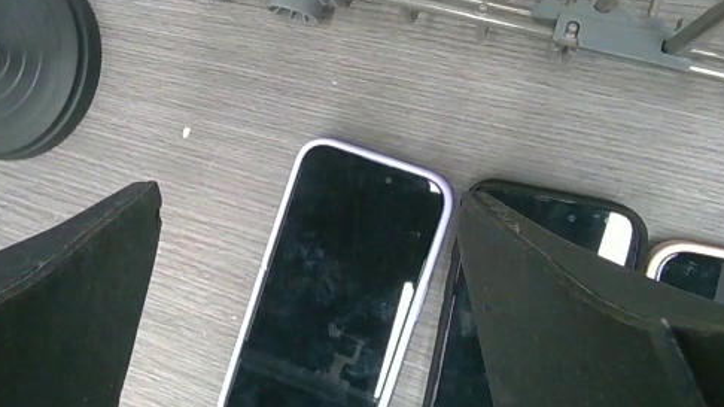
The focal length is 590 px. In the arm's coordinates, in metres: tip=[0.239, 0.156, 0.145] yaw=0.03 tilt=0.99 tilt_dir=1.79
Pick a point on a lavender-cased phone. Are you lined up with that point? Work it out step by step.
Lavender-cased phone: pixel (337, 307)
Spot straight below the gripper: (383, 197)
Error right in the image: about -0.021 m
Error up in the image: about -0.050 m
Image right, in the arm's axes = (cos(yaw), sin(yaw)) = (cos(0.03), sin(0.03)) = (1.000, 0.030)
Image up, in the arm's axes = (-sin(yaw), cos(yaw)) = (-0.030, 1.000)
Move = error right * image right + error up * image up = -0.021 * (1.000, 0.030) + (-0.050) * (-0.030, 1.000) = (-0.019, -0.051) m
Goal = tip + move = (0.239, 0.156) + (-0.019, -0.051) = (0.220, 0.105) m
Distance to move = sqrt((-0.019)^2 + (-0.051)^2) = 0.054 m
Lined up (within 0.02 m)? 0.054 >= 0.02, so no
